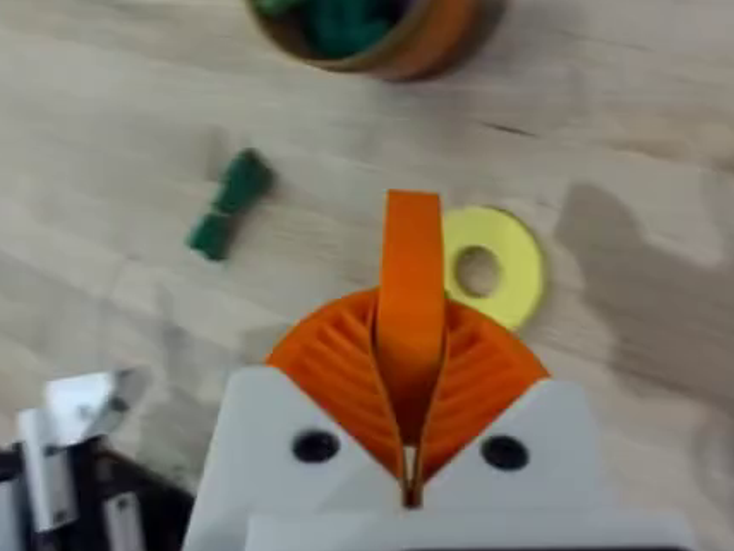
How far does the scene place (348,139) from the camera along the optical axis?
479mm

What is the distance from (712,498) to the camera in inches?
15.35

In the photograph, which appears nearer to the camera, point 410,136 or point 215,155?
point 410,136

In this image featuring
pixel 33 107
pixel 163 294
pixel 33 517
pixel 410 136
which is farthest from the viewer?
pixel 33 107

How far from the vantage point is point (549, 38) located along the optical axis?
0.407 meters

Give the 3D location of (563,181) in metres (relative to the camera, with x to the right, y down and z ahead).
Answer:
(0.131, -0.063, 0.413)

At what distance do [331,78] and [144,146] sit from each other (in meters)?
0.197

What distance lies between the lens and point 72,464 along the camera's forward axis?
15.45 inches

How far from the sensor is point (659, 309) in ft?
1.295

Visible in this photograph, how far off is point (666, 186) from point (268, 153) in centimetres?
29.9

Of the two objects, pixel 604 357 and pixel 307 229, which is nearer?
pixel 604 357

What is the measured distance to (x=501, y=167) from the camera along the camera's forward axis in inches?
16.94

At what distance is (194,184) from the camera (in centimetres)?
54.9

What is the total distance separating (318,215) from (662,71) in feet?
0.863

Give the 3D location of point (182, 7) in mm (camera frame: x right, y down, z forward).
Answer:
(-156, -227, 534)

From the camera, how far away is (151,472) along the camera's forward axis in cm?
60.8

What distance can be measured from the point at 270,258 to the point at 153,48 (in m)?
0.214
